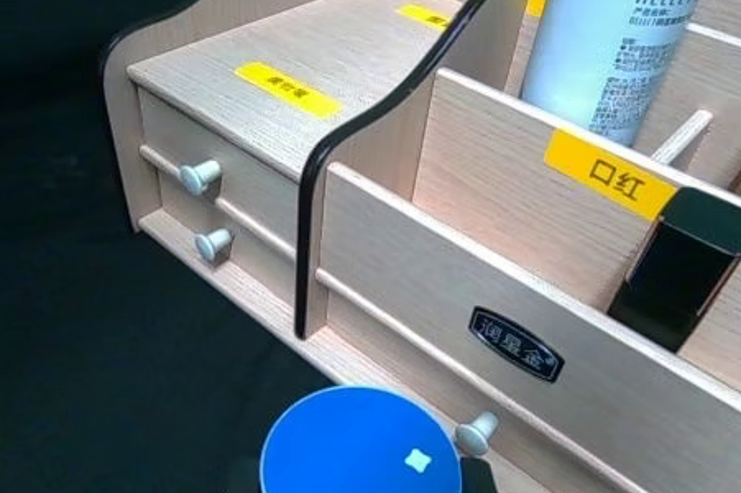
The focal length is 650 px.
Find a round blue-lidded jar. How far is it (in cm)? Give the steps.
Position in the image: (362, 485)
Endpoints: (262, 492), (460, 492)
Size in the image = 460 − 262 = 198 px
Physical size ≈ 4.6 cm
Depth = focal length × physical size / size in the image = 650 × 4.6 / 198 = 15.1 cm
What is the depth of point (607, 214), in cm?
21.0
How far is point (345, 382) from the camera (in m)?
0.253
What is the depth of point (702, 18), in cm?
26.3
